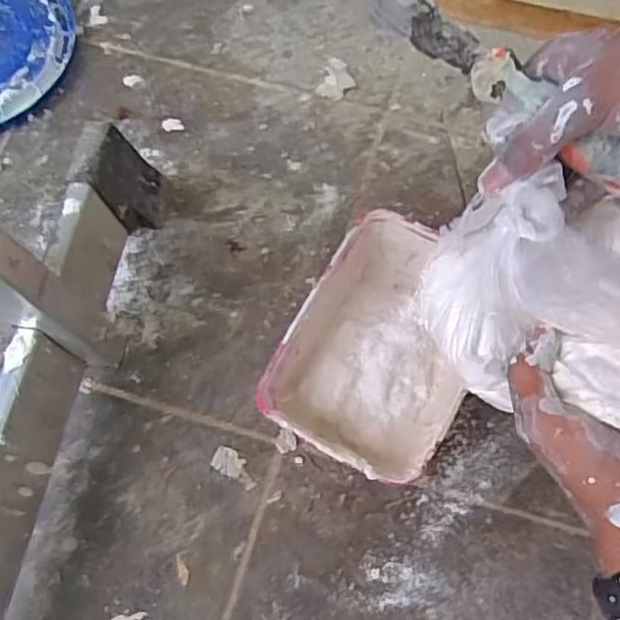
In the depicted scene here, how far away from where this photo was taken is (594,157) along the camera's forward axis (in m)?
0.330

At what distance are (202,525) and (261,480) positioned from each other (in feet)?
0.162

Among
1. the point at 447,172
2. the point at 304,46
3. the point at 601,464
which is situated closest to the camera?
the point at 601,464

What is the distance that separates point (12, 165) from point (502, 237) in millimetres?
407

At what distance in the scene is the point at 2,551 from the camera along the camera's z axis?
0.359m

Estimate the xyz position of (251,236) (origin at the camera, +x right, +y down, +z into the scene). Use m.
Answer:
(-0.047, -0.057, 0.512)

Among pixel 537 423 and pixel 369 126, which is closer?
pixel 537 423

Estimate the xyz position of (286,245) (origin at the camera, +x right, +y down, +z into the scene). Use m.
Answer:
(-0.019, -0.050, 0.509)

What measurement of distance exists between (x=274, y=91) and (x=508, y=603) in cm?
44.5

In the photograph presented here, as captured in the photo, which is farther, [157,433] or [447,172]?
[447,172]

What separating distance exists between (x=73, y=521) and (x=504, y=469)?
11.72 inches

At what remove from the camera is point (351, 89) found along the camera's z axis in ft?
1.873

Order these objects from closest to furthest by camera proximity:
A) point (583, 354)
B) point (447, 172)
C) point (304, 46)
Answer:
point (583, 354), point (447, 172), point (304, 46)

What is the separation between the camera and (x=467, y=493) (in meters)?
0.433

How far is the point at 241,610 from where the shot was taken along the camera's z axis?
0.397m

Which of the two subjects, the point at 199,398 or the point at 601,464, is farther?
the point at 199,398

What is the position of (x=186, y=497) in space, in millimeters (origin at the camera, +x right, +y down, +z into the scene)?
(-85, 128, 425)

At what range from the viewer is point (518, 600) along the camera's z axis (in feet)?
1.316

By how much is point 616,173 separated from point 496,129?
6.4 cm

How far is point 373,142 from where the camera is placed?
551 millimetres

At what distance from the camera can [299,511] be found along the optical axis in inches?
16.69

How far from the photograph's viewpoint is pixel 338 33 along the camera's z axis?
0.596 m

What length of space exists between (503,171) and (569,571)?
0.859 ft
